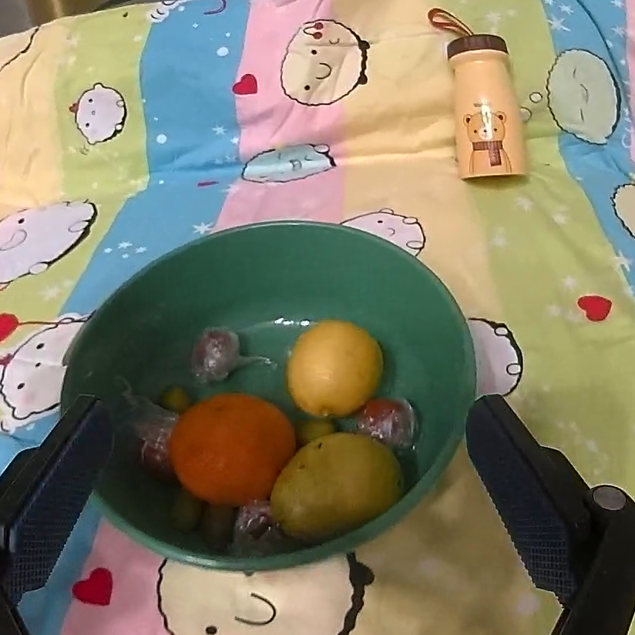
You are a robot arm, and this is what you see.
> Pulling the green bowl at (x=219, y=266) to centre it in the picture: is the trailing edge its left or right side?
left
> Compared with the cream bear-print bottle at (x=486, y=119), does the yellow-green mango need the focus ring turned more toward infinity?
no
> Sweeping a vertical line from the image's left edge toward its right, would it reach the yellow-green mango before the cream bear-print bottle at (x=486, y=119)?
yes
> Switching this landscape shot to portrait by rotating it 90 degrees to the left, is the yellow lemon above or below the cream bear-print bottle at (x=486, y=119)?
below
